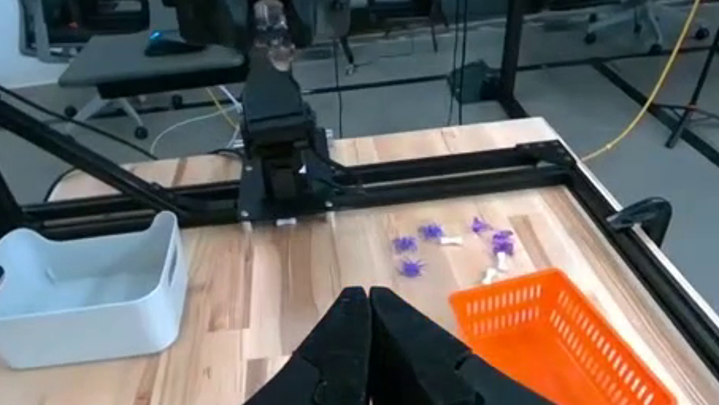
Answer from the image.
How far away from the viewer does the spot at <57, 151> sit? Answer in m. Answer in JSON.
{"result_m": 0.57}
The spot at <264, 374> is how far from the spot at <57, 151>? Answer in m. Answer in JSON.
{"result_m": 0.36}
What's the depth to the spot at <264, 374>? Answer in m. Answer in JSON.
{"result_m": 0.47}
Estimate the camera's range to the spot at <551, 56>. Answer in m. Answer in JSON.
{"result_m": 3.23}
Please report the distance between the lens and the spot at <237, 359>. Answer in m. Answer in JSON.
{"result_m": 0.48}
